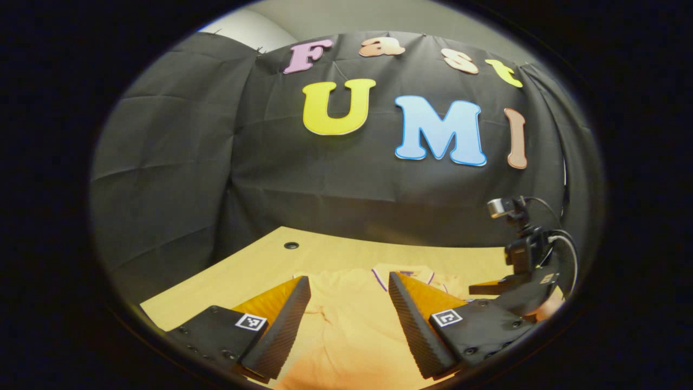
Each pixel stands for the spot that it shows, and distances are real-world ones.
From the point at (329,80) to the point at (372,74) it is 195 millimeters.
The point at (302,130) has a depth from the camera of 686 millimeters.
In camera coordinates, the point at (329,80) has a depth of 607 millimeters.
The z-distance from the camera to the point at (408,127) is 574 millimeters.
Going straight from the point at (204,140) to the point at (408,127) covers 988 millimeters.
